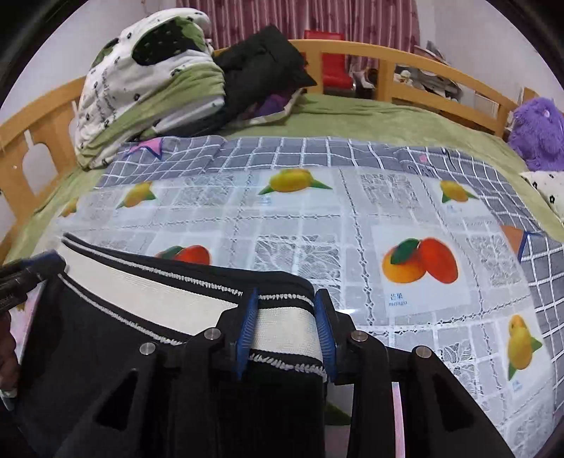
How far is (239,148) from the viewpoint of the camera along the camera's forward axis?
37.7 centimetres

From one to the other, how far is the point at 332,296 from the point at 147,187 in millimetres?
316

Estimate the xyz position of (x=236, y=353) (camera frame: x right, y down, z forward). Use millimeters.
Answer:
(-18, 41, 70)

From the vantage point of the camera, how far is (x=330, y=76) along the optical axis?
3.959 feet

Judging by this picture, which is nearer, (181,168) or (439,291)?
(439,291)

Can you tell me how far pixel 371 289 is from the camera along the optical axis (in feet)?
0.556

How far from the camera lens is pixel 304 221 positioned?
0.223 m

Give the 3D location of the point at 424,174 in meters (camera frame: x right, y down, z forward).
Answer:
(0.225, -0.107, 0.290)

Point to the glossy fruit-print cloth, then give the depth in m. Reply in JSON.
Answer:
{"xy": [353, 218], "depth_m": 0.222}

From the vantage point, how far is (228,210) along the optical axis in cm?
24.1

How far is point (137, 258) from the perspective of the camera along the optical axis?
0.145 m

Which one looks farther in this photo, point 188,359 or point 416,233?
point 416,233

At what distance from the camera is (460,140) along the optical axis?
0.474 meters

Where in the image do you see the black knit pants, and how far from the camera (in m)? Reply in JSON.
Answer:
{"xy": [152, 299], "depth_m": 0.123}

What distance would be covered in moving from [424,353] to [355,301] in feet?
0.341

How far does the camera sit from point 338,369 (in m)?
0.065

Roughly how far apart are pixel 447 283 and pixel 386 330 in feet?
0.265

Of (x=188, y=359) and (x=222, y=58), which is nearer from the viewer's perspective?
(x=188, y=359)

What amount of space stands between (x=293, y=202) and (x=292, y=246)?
0.059 meters
